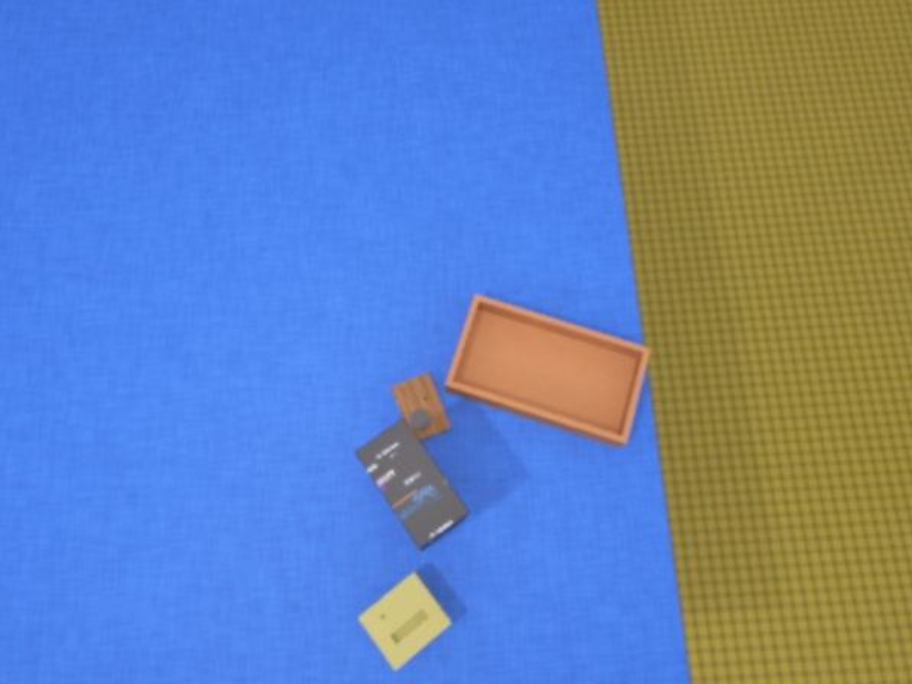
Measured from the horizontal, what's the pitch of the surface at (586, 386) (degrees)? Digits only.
0
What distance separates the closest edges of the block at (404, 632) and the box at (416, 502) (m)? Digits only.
0.020
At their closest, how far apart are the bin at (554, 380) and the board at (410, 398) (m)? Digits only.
0.008
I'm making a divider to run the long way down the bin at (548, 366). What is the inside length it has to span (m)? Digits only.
0.186
